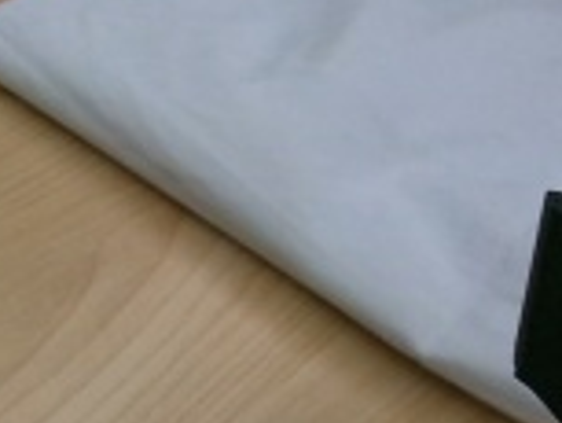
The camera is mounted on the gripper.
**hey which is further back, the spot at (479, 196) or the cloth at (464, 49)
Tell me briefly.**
the cloth at (464, 49)

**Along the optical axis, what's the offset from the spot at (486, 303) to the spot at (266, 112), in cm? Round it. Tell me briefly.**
The gap is 4 centimeters.

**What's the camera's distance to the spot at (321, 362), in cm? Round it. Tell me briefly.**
The depth is 26 centimeters.

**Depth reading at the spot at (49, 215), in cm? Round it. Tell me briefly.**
30 centimeters from the camera.

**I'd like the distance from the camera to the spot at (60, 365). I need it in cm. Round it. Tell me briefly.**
The spot at (60, 365) sits about 25 centimeters away.

